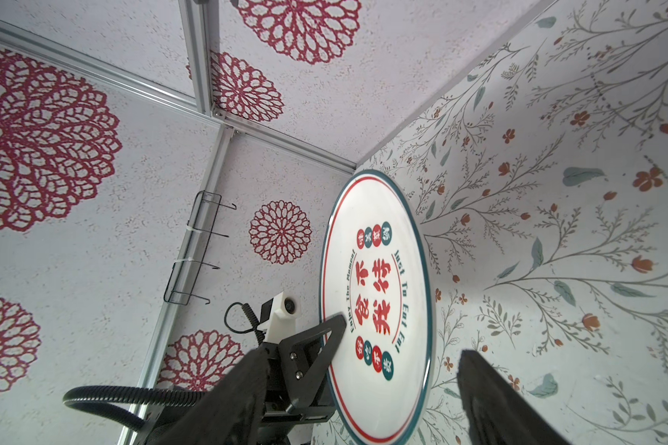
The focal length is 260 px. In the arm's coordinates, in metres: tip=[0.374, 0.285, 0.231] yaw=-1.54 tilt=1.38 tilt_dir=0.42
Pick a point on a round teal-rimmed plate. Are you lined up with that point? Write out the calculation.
Round teal-rimmed plate: at (375, 280)
Where the gripper would land, going straight down: (642, 393)
Error right in the picture ≈ -0.080 m
Error up in the picture ≈ 0.078 m
Picture right, in the arm's axes = (cos(yaw), sin(yaw)) = (cos(-1.54), sin(-1.54)) = (0.031, -1.000)
Picture up, in the arm's axes = (-sin(yaw), cos(yaw)) = (1.000, 0.031)
Move = error right × picture right + error up × picture up = -0.080 × (0.031, -1.000) + 0.078 × (1.000, 0.031) = (0.076, 0.082) m
Goal = tip + move = (0.374, 0.285) + (0.076, 0.082) = (0.450, 0.367) m
Length of the move = √(0.076² + 0.082²) = 0.112 m
Lined up (within 0.02 m)? 0.112 ≥ 0.02, so no
